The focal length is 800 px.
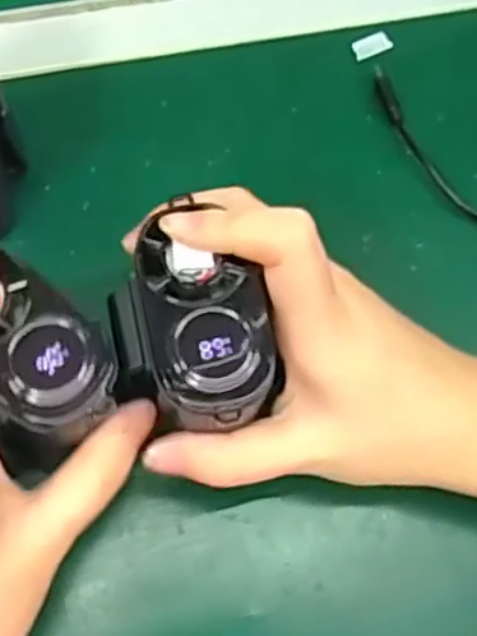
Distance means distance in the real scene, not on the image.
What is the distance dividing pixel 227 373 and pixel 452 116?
0.212 meters

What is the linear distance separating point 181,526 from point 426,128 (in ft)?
0.708

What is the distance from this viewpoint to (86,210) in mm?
341

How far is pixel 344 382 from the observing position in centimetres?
25.5

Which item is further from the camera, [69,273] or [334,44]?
[334,44]

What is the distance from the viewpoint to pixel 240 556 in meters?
0.300

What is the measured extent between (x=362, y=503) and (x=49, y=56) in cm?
23.6

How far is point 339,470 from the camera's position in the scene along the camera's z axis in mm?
267

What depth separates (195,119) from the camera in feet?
1.182

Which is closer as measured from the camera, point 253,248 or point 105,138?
point 253,248

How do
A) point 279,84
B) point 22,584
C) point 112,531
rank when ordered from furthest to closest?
point 279,84, point 112,531, point 22,584

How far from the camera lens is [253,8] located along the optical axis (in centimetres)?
38.4

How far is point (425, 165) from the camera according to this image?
362 mm

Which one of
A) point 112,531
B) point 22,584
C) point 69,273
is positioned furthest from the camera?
point 69,273

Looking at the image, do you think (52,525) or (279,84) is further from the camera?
(279,84)

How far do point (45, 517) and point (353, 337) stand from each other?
0.360 feet

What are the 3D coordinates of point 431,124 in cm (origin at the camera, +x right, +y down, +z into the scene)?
(9.1, -9.2, 38.1)

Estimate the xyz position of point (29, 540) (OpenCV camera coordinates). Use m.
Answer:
(-0.062, 0.066, 0.239)

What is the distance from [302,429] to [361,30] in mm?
224

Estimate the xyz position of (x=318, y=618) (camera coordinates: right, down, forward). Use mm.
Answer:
(28, 108, 301)

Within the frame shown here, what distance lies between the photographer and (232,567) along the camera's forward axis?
0.979 feet

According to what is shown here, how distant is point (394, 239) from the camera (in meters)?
0.352

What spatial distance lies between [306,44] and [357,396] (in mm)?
204
